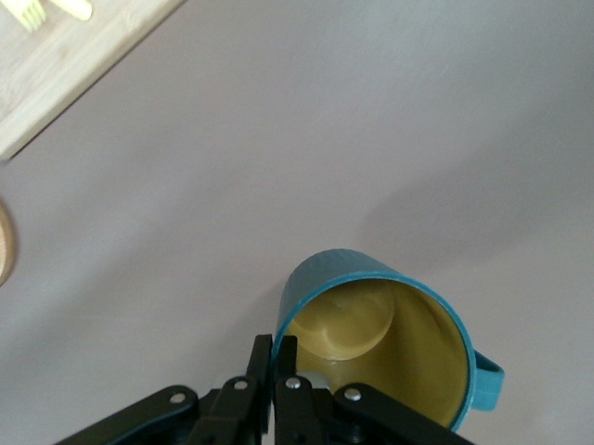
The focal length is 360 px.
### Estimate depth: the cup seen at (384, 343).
~21.5 cm

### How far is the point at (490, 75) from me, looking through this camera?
~30.3 cm

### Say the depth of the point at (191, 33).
~31.2 cm

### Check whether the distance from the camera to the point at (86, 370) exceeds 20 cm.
Yes

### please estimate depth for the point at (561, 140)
~30.8 cm

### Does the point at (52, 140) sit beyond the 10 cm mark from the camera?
Yes

